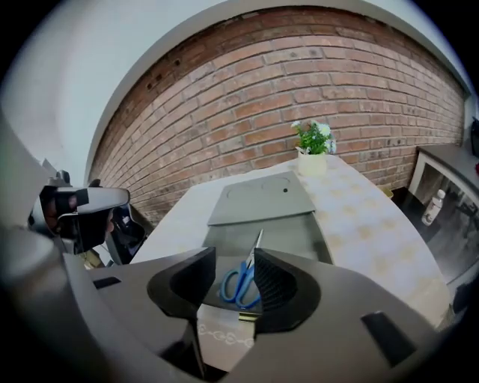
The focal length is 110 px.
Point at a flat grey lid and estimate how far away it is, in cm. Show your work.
Location: (263, 198)
Edge pixels: (214, 208), (304, 190)
Apparent size = sqrt((304 - 214)^2 + (208 - 190)^2) = 92 px
Actual size: about 23.2 cm
Depth = focal length * actual size / apparent size = 110 * 23.2 / 92 = 27.7 cm
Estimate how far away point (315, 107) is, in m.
0.330
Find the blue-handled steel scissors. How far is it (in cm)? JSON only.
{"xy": [243, 279], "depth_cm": 16.5}
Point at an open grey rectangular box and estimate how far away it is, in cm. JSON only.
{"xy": [299, 232], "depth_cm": 20.7}
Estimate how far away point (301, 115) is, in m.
0.362
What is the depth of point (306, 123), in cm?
37.4
